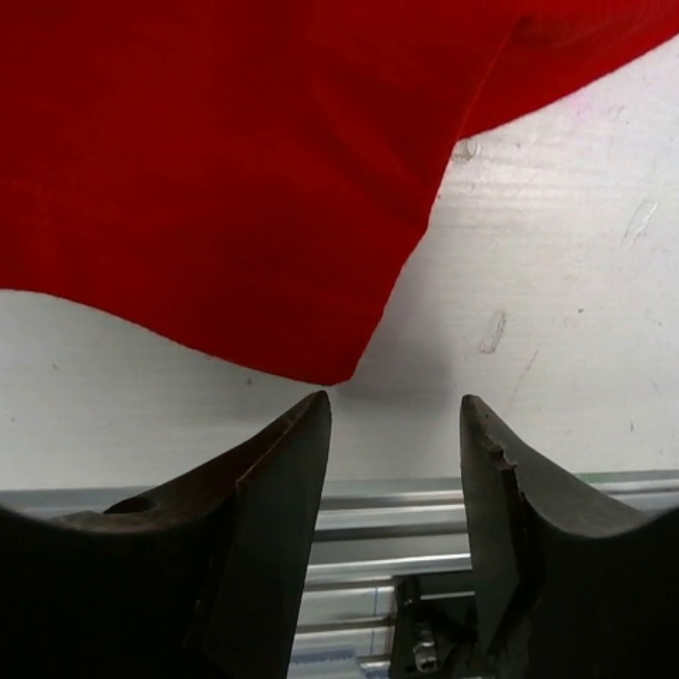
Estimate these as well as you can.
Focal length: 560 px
1. For alignment with the red cloth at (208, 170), would you move the gripper left or right? Reply in plain English.
To center on the red cloth, the arm must translate left.
2. How far forward of the tool tip is the red cloth, along the tool axis? Reply in plain English.
Only counting the approach direction, the red cloth is forward of the fingertip plane by 2.0 cm.
